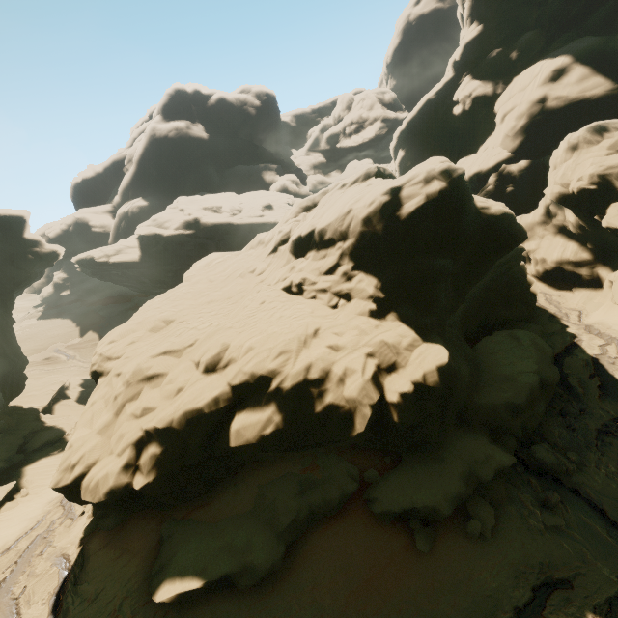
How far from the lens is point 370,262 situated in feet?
44.1

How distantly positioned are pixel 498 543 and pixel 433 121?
44232mm

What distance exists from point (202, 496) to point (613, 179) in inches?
1082

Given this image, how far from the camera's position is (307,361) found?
10875mm

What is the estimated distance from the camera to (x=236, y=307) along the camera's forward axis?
16.9 metres

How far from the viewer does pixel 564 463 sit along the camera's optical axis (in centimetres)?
1121

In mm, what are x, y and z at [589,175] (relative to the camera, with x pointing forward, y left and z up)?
(19016, -17263, 8230)

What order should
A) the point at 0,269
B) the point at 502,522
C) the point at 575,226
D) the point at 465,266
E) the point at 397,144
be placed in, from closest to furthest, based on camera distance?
the point at 502,522
the point at 465,266
the point at 575,226
the point at 0,269
the point at 397,144

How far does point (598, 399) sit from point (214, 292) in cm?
2022

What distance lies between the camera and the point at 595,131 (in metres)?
20.4

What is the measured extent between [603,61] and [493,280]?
77.0ft

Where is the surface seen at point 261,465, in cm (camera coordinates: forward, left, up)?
(1224, 189, -622)

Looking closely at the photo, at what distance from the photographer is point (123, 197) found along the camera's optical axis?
73.6m

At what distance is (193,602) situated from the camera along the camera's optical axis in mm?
9672

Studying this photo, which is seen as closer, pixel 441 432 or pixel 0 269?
pixel 441 432

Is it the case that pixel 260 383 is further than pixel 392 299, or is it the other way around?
pixel 392 299

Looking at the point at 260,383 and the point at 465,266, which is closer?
the point at 260,383

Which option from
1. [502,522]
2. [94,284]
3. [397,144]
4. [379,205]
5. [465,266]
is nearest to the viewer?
[502,522]

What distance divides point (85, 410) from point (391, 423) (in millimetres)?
13273

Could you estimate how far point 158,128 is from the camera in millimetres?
73500

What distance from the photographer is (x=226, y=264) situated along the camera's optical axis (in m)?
22.2

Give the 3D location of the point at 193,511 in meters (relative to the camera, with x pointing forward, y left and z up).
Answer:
(11.57, 4.32, -7.57)

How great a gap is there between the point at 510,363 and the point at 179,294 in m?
18.7
